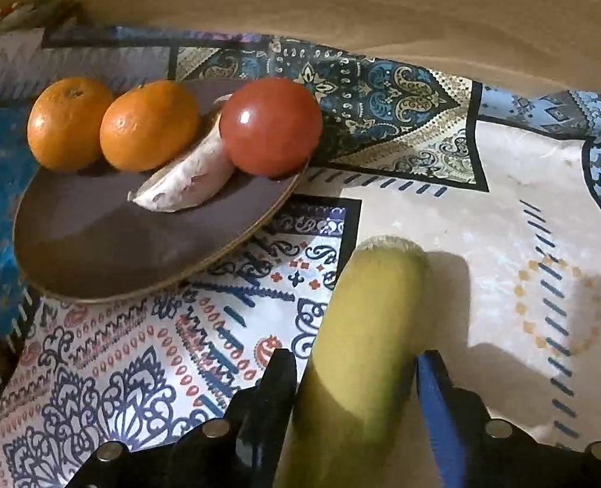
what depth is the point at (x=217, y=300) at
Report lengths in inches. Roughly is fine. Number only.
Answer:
6
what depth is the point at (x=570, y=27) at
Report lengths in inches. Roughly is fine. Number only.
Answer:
6
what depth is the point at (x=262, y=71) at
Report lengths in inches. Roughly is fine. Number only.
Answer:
10
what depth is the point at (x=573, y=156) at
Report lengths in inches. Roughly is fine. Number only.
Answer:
8
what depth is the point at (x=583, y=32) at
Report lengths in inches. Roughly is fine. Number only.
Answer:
6
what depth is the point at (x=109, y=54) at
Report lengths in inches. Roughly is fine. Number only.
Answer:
10
